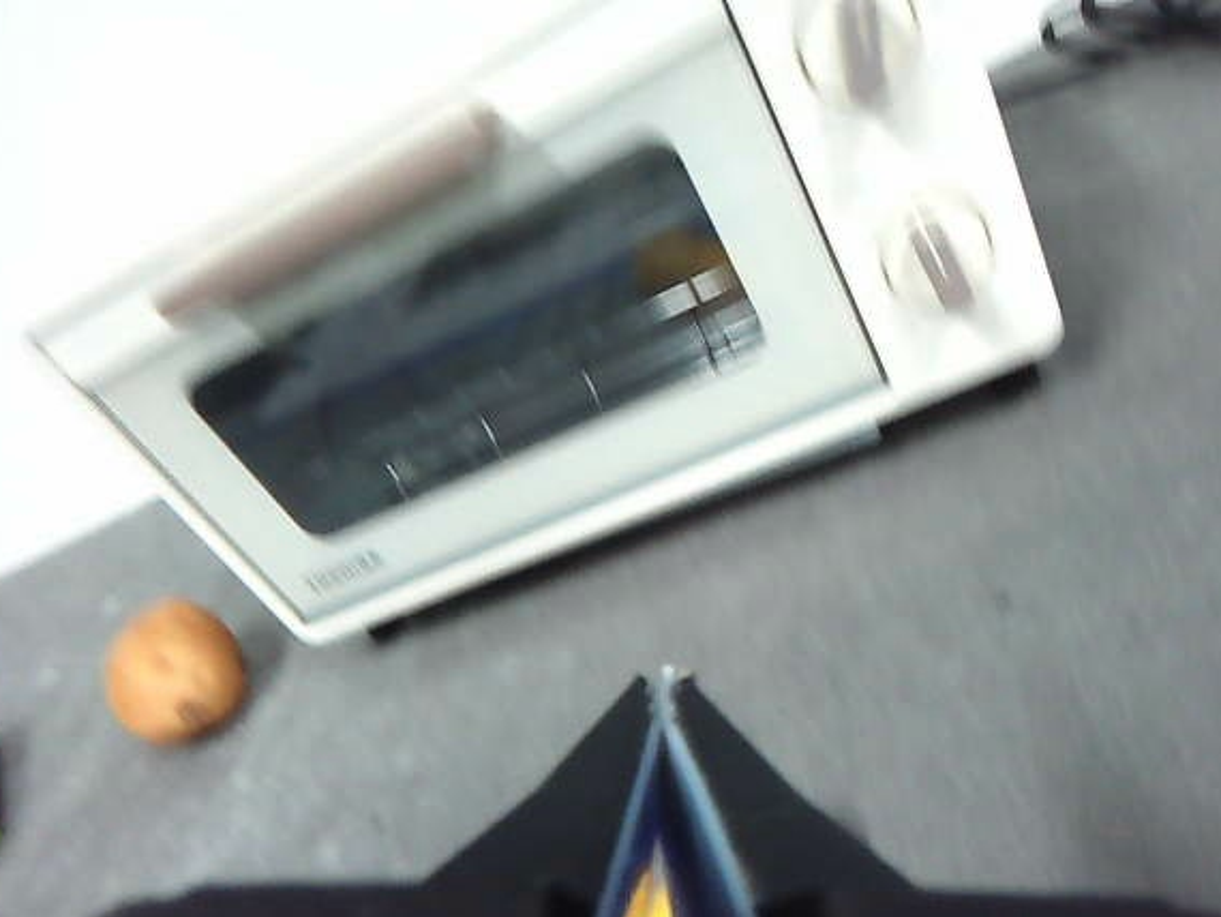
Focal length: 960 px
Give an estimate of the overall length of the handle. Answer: 13.3cm
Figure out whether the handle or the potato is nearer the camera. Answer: The handle
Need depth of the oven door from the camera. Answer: 37.5cm
